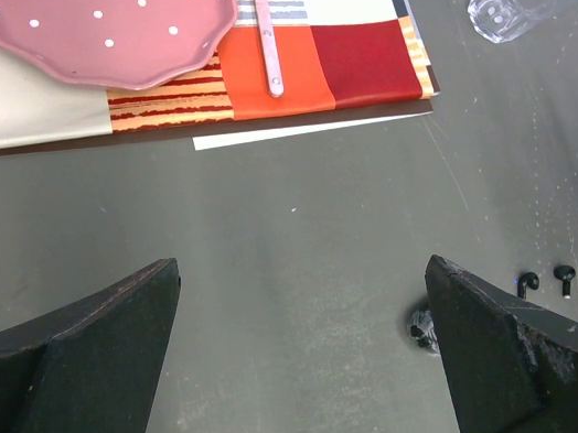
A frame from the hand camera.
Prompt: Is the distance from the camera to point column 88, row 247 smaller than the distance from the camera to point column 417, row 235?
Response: yes

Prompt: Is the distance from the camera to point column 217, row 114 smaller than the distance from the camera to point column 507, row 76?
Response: yes

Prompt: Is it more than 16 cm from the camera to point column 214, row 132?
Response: yes

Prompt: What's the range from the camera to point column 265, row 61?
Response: 36.6 cm

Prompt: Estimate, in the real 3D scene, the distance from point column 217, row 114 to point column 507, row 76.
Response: 32.6 cm

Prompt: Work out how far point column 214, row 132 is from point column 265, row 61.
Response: 7.8 cm

